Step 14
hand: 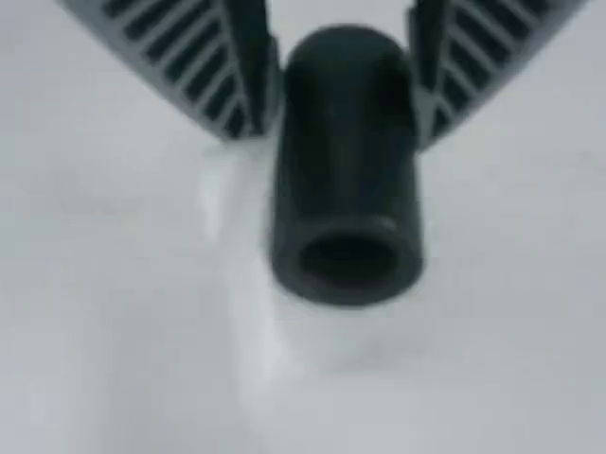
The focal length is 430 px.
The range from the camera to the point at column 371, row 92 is 0.105 metres.
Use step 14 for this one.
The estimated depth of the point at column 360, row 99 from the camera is 0.104 metres.
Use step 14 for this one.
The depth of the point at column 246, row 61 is 0.095 metres.
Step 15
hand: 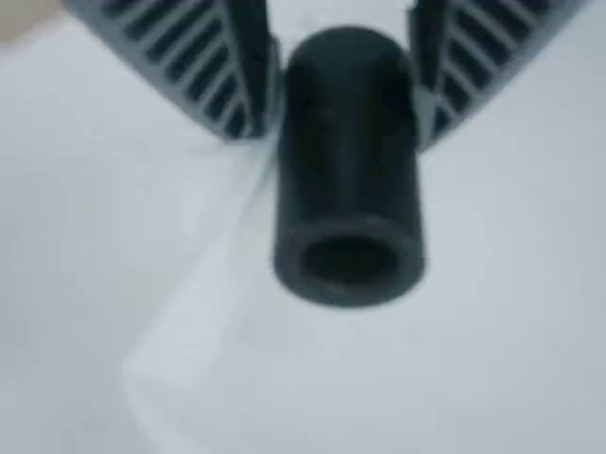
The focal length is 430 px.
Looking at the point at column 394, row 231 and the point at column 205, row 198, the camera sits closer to the point at column 394, row 231.
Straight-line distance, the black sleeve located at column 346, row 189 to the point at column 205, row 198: 0.140 metres.
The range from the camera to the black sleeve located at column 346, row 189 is 0.078 metres.
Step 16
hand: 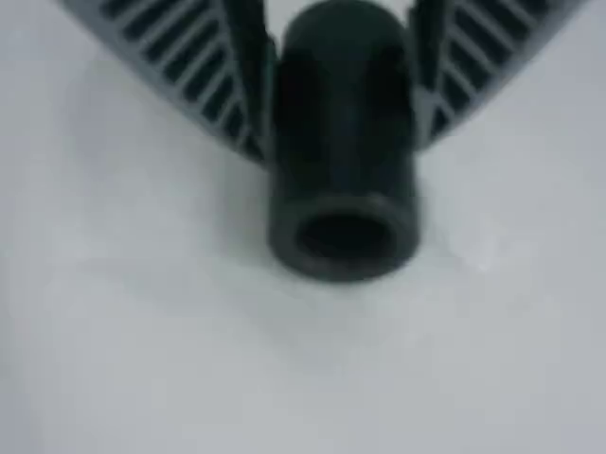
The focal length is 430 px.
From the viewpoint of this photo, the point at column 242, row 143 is 0.096 metres away.
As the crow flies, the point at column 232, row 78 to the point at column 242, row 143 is 0.017 metres.
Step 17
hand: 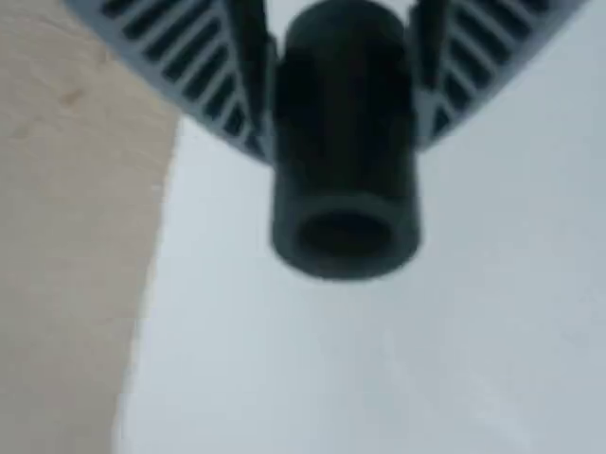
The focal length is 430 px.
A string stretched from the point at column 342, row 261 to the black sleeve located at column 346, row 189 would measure 0.020 metres.
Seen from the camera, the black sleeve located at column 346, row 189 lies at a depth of 0.079 metres.
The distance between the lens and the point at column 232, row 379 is 0.244 metres.
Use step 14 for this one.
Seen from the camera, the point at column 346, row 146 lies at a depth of 0.099 metres.
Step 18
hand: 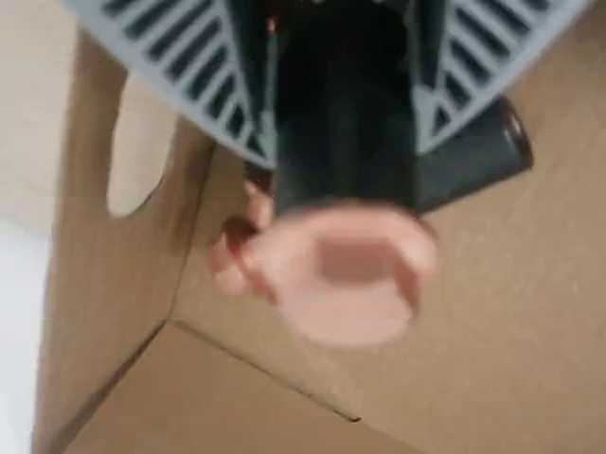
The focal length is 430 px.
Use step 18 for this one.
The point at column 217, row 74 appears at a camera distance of 0.104 metres.
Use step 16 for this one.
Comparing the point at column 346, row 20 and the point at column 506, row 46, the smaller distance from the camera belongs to the point at column 506, row 46.
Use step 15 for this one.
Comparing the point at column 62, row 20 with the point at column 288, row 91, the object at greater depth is the point at column 62, row 20.
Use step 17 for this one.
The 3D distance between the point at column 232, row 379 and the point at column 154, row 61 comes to 0.207 metres.
